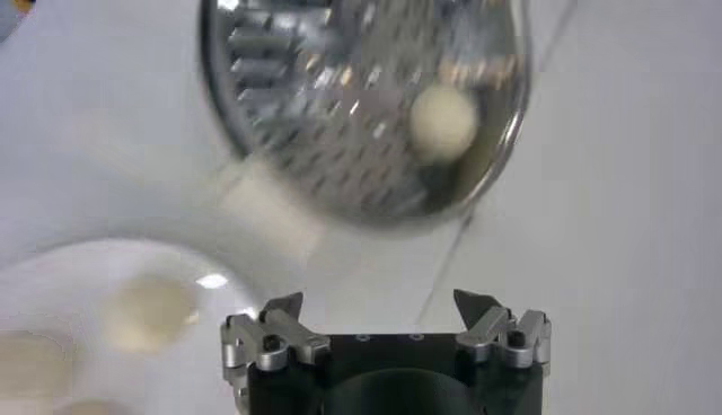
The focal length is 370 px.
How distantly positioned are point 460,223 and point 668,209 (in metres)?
0.28

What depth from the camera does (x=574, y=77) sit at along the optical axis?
63.3 centimetres

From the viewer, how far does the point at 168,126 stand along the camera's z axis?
1.351 feet

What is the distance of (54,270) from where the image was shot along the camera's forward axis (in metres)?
0.36

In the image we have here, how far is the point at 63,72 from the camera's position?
1.198 ft

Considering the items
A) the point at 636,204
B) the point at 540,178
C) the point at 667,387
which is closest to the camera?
the point at 667,387

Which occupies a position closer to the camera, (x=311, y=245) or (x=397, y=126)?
(x=397, y=126)

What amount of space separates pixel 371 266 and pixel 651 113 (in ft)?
1.45

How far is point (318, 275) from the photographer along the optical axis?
0.52 metres

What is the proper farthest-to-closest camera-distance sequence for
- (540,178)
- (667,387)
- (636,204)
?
(540,178), (636,204), (667,387)

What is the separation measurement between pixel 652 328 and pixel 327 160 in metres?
0.39

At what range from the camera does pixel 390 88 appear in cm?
36.6

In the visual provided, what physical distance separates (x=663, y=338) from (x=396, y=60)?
0.40 metres

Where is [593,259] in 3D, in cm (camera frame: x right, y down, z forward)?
(29.6, 5.9, 47.4)

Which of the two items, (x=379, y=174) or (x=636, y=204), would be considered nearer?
(x=379, y=174)

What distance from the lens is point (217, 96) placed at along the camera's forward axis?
10.97 inches

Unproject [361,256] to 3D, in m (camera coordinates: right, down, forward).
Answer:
(-0.003, 0.062, 0.544)

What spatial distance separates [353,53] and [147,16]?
236mm

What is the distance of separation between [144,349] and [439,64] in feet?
1.48

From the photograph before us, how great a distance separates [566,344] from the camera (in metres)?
0.45

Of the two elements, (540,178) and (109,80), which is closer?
(109,80)

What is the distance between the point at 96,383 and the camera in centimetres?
39.8

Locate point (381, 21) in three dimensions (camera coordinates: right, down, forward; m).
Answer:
(0.017, -0.184, 0.354)
